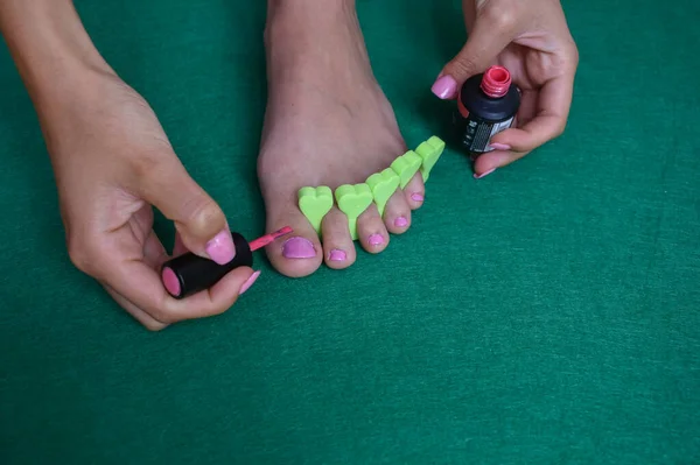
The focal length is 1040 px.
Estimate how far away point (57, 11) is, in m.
0.48
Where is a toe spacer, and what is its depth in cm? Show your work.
Position in the image: (354, 203)
Opposite edges: (352, 239), (355, 184)
Size in the image = √((355 − 352)² + (239 − 184)²) = 55 px
True size ≈ 2.9 cm
Depth = focal length × true size ÷ size in the image = 1040 × 2.9 ÷ 55 = 54.8 cm
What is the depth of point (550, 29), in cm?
57.5
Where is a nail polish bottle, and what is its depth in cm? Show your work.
Position in the image: (485, 108)
Opposite edges: (468, 152), (503, 68)
Size in the image = √((503 − 468)² + (152 − 68)²) = 91 px
True size ≈ 4.9 cm
Depth = focal length × true size ÷ size in the image = 1040 × 4.9 ÷ 91 = 56.0 cm
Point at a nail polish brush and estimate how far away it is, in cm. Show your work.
Position in the image: (208, 269)
Opposite edges: (163, 284), (291, 231)
Size in the image = √((291 − 163)² + (284 − 231)²) = 139 px
True size ≈ 6.4 cm
Depth = focal length × true size ÷ size in the image = 1040 × 6.4 ÷ 139 = 47.9 cm
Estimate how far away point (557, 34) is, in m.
0.58
